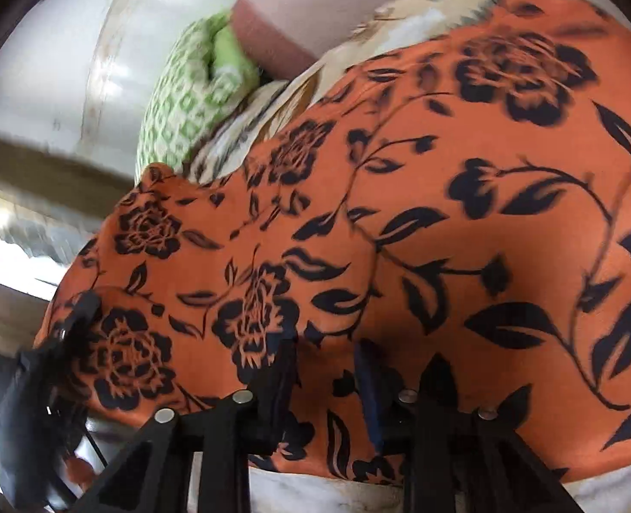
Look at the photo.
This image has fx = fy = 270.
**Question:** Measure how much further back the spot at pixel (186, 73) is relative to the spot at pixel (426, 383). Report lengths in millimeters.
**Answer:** About 276 mm

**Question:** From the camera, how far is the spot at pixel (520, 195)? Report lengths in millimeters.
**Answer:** About 76 mm

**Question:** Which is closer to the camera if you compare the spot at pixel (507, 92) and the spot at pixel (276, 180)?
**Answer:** The spot at pixel (507, 92)

